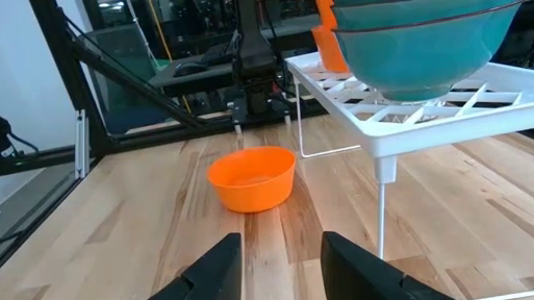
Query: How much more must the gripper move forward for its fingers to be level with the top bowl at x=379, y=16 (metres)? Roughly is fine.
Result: That'd be 0.13 meters.
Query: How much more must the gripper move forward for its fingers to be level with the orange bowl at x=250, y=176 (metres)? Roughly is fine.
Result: That'd be 0.38 meters.
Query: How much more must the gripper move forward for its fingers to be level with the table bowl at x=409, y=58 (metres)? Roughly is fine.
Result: That'd be 0.12 meters.
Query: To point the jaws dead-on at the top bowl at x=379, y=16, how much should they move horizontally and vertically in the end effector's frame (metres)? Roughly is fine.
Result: To center the top bowl at x=379, y=16 on the tool axis, the gripper moves 0.06 meters to the right and 0.08 meters up.
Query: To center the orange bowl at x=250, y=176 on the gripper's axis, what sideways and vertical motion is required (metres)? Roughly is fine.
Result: You'd move 0.01 meters to the left and 0.11 meters down.
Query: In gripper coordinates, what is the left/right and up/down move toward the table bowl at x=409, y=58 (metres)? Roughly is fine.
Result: In the gripper's frame, pointing the fingers straight at the table bowl at x=409, y=58 calls for a shift of 0.09 meters to the right and 0.06 meters up.
